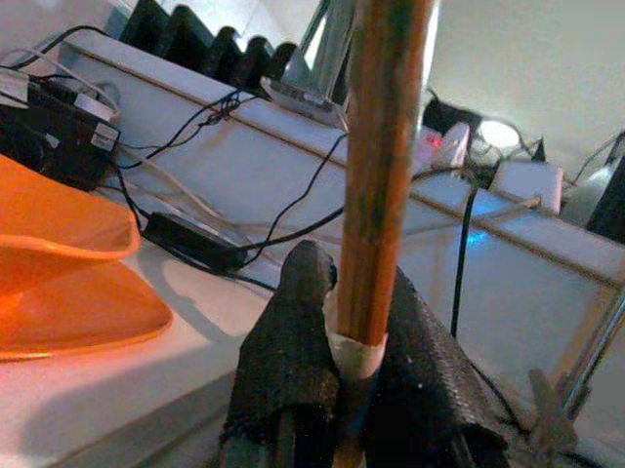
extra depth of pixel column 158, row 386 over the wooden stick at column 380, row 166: 17.2 centimetres
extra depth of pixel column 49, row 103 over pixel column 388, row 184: 48.6 centimetres
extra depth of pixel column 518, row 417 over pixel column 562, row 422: 6.3 centimetres
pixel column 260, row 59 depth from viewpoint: 64.9 centimetres
